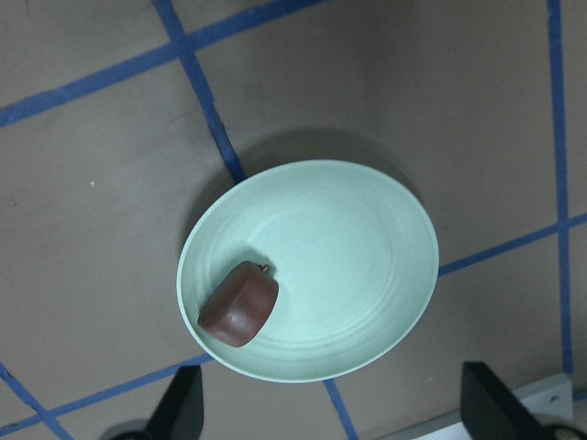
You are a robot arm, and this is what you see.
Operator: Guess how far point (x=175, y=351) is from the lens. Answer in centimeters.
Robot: 36
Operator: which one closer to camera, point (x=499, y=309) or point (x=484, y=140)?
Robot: point (x=484, y=140)
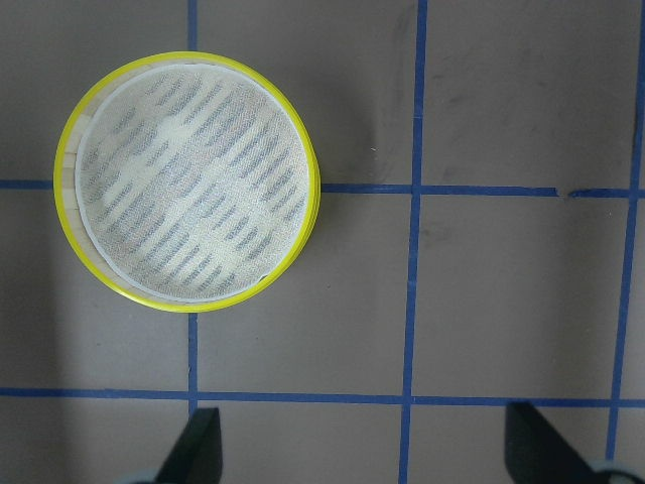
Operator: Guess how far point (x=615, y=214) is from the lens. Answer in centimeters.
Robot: 51
